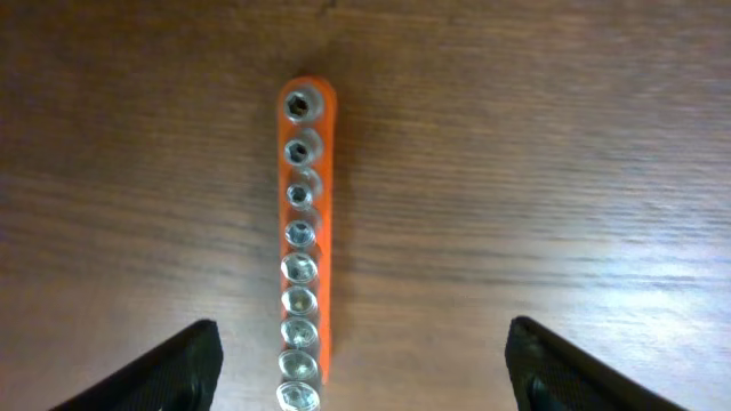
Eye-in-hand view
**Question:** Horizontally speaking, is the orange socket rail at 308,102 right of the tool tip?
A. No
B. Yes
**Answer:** A.

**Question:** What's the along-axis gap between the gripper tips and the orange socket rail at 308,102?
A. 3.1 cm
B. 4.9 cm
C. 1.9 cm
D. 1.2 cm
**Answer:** A.

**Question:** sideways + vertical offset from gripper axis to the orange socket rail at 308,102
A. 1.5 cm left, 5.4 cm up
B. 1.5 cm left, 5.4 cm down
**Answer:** A.

